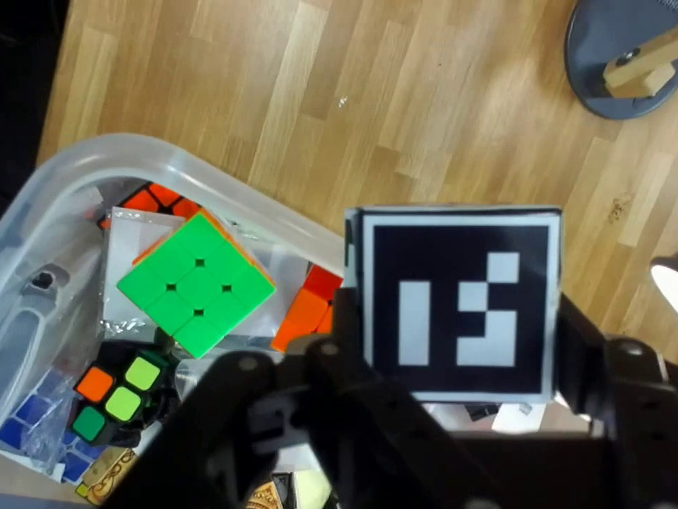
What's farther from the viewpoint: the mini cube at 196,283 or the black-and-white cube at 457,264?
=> the mini cube
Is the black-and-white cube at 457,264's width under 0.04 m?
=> no
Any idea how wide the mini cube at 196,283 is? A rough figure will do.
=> 0.06 m
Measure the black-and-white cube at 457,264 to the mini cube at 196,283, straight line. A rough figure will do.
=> 0.16 m
